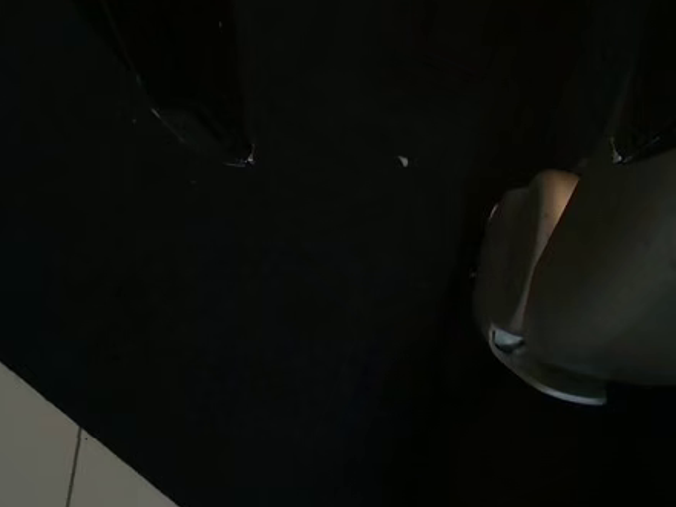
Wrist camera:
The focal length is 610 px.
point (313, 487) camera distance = 568mm.
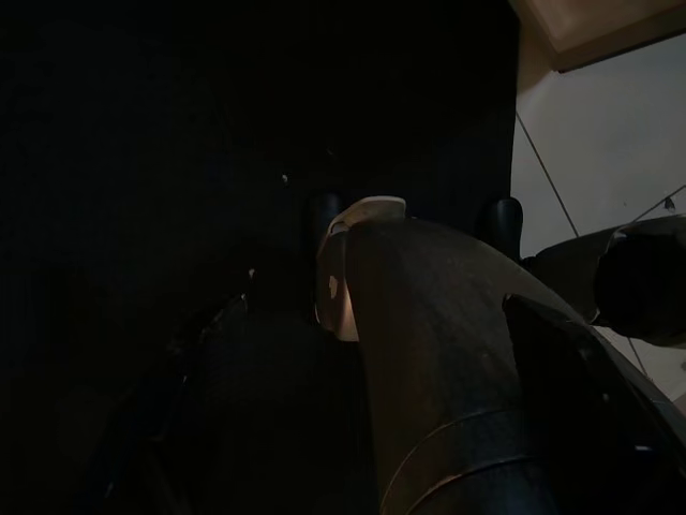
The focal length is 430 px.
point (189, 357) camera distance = 81mm.
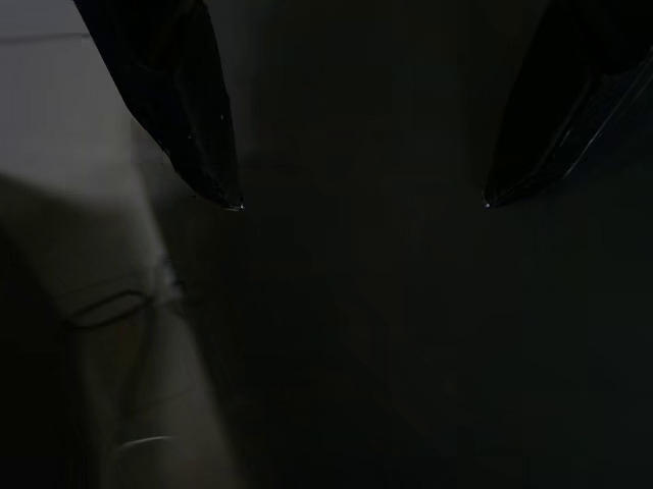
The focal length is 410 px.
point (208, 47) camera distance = 77mm.
